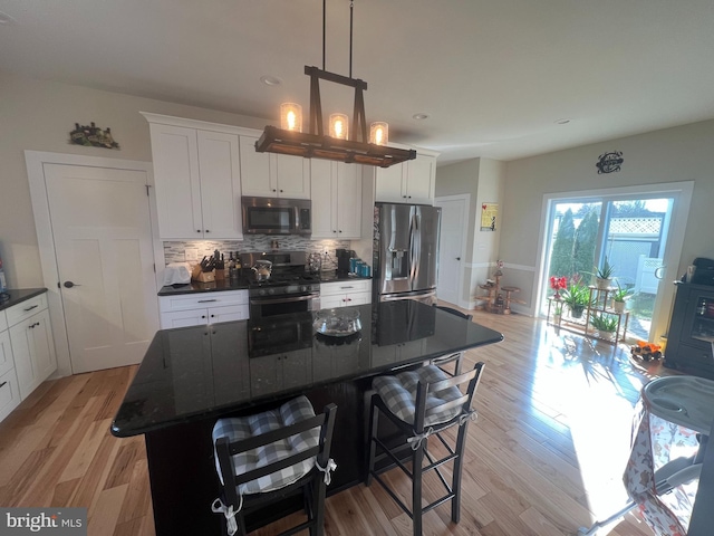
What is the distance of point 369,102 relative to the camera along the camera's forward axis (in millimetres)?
2828

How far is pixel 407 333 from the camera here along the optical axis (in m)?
1.76

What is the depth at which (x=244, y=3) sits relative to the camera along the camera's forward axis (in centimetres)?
159

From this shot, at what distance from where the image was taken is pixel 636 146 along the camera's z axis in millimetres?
3713

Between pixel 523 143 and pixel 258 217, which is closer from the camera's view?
pixel 258 217

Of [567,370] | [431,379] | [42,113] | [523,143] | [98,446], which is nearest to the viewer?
[431,379]

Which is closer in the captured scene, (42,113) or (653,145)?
(42,113)

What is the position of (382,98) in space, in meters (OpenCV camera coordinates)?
(0.24, -1.59, 2.76)

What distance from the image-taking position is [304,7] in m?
1.61

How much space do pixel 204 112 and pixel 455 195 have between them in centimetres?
427

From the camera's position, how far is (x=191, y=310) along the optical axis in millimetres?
2771

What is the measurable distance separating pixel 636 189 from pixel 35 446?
6.40 meters

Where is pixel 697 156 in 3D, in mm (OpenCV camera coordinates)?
(3779, -1231, 3256)

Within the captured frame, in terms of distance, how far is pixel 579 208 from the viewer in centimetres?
446

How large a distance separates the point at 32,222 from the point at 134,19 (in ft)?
7.00

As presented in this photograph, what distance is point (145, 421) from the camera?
0.94m

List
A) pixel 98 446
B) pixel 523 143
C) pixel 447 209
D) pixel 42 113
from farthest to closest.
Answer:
pixel 447 209 → pixel 523 143 → pixel 42 113 → pixel 98 446

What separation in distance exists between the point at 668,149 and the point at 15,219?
6807 millimetres

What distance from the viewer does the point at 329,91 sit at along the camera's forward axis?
258cm

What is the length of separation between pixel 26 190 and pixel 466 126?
4426 millimetres

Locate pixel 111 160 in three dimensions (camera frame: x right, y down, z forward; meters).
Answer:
(-2.36, -1.03, 2.81)

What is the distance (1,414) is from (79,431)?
1.69 ft

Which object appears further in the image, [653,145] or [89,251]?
[653,145]
